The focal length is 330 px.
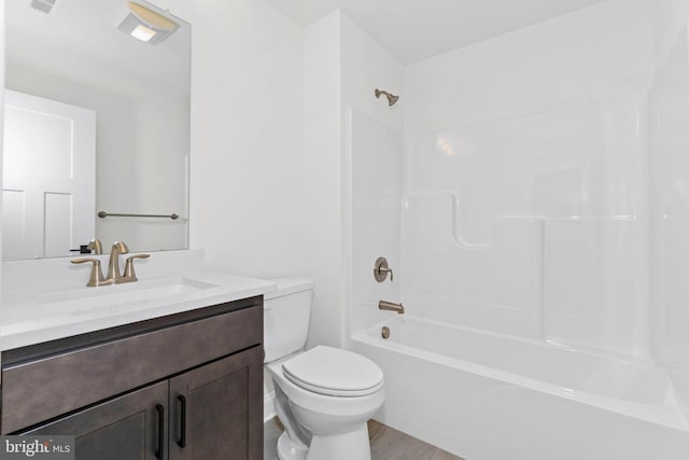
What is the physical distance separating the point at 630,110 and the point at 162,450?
2582 mm

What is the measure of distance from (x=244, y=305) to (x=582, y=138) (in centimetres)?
205

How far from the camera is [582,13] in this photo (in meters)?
1.93

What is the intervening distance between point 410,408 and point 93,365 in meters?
1.49

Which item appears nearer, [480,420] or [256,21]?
[480,420]

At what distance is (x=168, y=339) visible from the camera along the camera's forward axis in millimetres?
964

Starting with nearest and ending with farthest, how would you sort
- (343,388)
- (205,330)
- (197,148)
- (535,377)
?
(205,330) < (343,388) < (197,148) < (535,377)

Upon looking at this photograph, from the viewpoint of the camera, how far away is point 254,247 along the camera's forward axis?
1861 millimetres

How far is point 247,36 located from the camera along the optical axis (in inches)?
71.4

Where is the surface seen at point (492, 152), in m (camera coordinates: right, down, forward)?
(0.99, -0.52, 2.21)

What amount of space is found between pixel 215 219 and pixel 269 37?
1.13m

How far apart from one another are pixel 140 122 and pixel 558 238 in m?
2.29

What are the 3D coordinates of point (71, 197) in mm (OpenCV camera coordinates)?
(-1007, -119, 1218)

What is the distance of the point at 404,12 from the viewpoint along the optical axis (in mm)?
1986

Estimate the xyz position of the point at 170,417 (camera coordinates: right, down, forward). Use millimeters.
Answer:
(-513, 553, 974)

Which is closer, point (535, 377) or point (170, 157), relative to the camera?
point (170, 157)

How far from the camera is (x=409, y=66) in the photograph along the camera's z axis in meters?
2.62

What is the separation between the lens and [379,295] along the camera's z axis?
89.8 inches

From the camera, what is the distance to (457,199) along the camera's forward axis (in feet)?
7.71

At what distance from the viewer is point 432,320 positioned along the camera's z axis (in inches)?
94.4

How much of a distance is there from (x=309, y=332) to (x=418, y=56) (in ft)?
7.03

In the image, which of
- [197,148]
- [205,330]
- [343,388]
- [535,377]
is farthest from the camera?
[535,377]

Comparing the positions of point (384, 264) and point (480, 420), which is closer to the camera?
point (480, 420)
